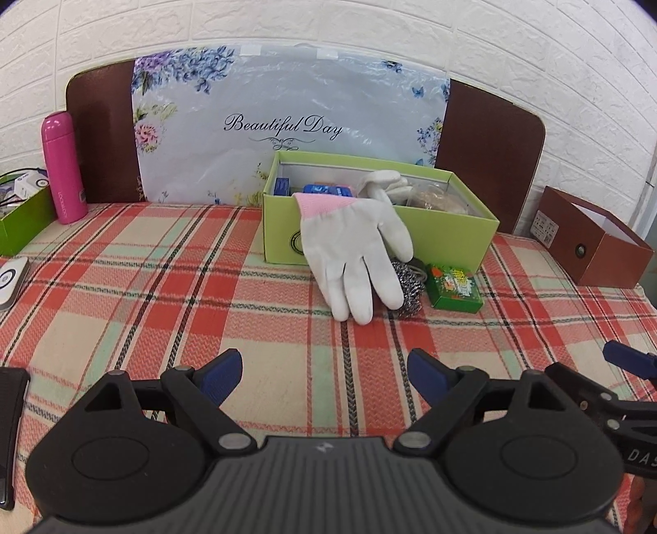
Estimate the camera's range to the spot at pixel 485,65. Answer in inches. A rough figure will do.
14 inches or so.
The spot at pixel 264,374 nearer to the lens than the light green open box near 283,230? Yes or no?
Yes.
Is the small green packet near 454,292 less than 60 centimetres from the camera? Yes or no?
Yes.
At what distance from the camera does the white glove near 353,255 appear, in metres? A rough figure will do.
0.30 metres from the camera.
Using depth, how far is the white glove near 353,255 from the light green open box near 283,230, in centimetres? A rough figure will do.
About 8 centimetres.
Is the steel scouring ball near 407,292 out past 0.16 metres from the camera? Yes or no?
Yes.
